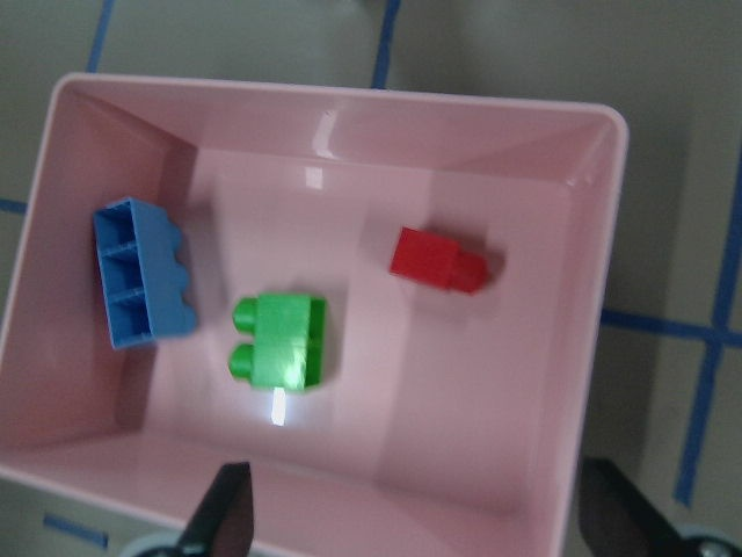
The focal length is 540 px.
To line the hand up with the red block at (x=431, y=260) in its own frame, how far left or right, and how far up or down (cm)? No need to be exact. Go 2 cm right and 5 cm up.
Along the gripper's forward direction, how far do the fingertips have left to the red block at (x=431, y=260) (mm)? 177 mm more.
